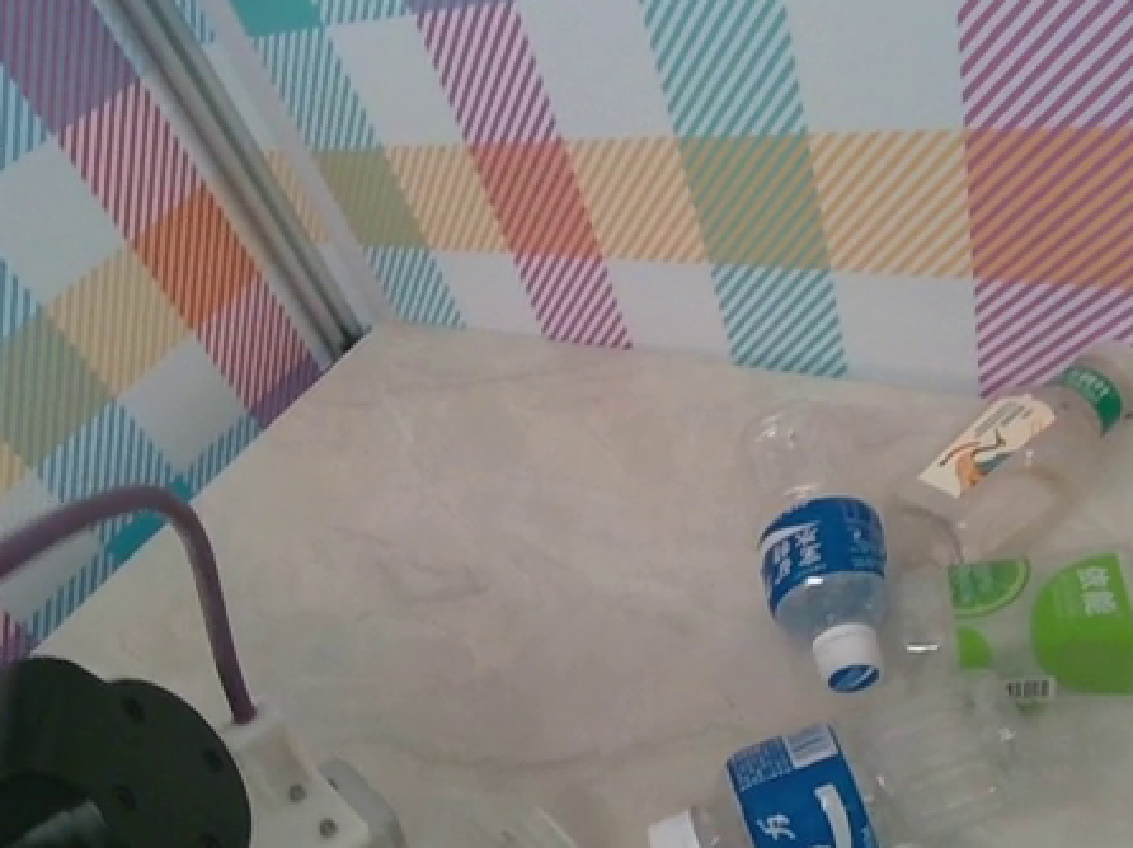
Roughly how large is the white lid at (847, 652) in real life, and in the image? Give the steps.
True size ≈ 3.1 cm
Edges: (840, 624), (856, 688)
Size in pixels = √((856 - 840)² + (688 - 624)²) = 66 px
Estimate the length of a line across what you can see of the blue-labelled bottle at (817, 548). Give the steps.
True size ≈ 5.9 cm
Edges: (761, 556), (882, 541)
Size in pixels = √((882 - 761)² + (556 - 541)²) = 122 px
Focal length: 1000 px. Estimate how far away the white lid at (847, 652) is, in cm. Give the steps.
Depth = focal length × true size / size in pixels = 1000 × 3.1 / 66 = 47.0 cm
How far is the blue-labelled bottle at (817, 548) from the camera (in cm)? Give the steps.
Depth = focal length × true size / size in pixels = 1000 × 5.9 / 122 = 48.4 cm
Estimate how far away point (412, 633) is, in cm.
61.7
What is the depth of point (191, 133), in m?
0.800
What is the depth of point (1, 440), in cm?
73.6
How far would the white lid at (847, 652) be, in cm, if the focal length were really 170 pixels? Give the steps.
Depth = focal length × true size / size in pixels = 170 × 3.1 / 66 = 8.0 cm
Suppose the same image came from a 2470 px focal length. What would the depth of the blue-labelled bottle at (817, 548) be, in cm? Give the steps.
Depth = focal length × true size / size in pixels = 2470 × 5.9 / 122 = 119.5 cm
